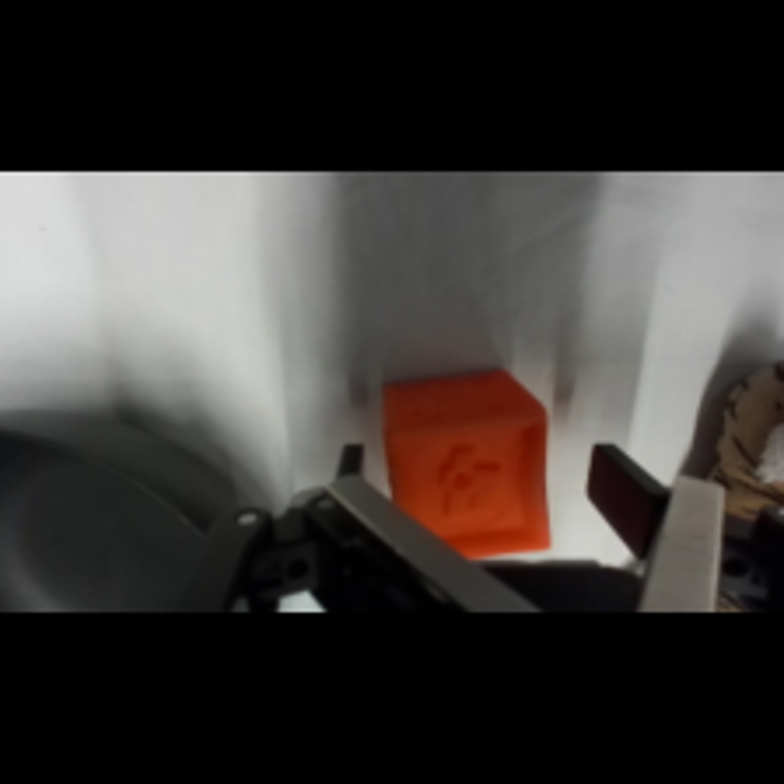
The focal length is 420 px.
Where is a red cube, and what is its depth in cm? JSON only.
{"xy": [470, 460], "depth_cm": 14.6}
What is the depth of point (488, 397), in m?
0.162
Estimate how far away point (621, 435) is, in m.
0.198
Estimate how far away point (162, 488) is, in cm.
13.5
